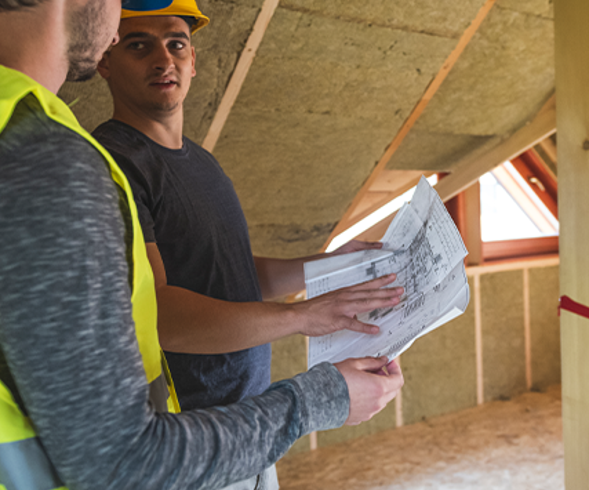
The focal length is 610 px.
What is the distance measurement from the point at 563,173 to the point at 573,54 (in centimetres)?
29

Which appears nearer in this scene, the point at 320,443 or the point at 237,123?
the point at 237,123

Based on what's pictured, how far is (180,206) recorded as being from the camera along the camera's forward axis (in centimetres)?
123

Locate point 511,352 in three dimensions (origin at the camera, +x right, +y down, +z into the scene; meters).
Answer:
(1.65, 0.82, 4.72)

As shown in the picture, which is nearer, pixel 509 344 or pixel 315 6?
pixel 315 6

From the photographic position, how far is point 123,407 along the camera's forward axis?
537 mm

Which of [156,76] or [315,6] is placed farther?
[315,6]

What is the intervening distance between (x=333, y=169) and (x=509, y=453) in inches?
86.6

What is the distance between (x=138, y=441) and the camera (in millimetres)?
550

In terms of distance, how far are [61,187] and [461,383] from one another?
431 cm

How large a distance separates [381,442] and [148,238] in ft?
10.6

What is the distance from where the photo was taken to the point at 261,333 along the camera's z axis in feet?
3.48

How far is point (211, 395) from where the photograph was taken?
1.23m

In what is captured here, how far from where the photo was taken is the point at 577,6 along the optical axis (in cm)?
152

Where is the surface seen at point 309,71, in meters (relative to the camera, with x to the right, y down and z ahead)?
(0.05, -0.60, 2.15)

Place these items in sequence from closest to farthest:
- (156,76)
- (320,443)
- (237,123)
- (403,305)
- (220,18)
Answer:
(403,305)
(156,76)
(220,18)
(237,123)
(320,443)

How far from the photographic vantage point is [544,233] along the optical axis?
508 centimetres

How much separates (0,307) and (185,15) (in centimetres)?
113

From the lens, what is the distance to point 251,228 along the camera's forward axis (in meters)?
2.76

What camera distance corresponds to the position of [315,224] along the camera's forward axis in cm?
287

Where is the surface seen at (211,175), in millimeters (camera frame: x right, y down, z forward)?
(-188, -156, 1385)

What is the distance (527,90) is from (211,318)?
7.36ft

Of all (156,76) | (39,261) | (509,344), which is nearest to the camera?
(39,261)
